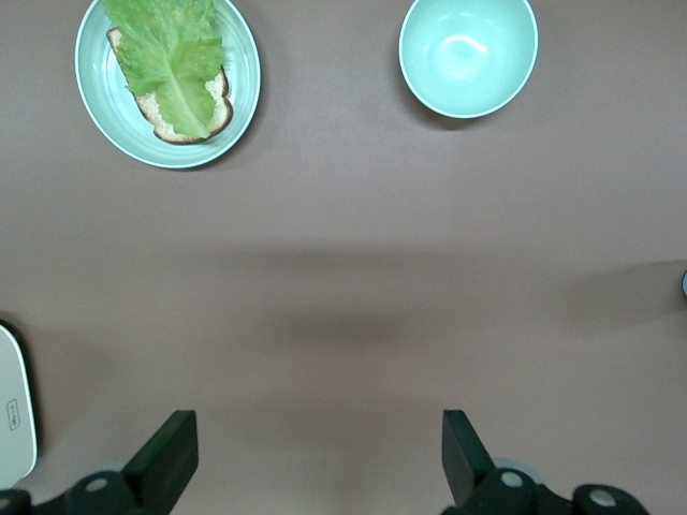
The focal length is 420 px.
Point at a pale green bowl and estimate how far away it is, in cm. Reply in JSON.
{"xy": [466, 50], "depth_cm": 44.1}
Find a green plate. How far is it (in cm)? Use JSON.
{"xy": [108, 101], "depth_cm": 45.8}
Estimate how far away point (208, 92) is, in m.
0.445
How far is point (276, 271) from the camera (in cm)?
51.0
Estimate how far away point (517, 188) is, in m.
0.482
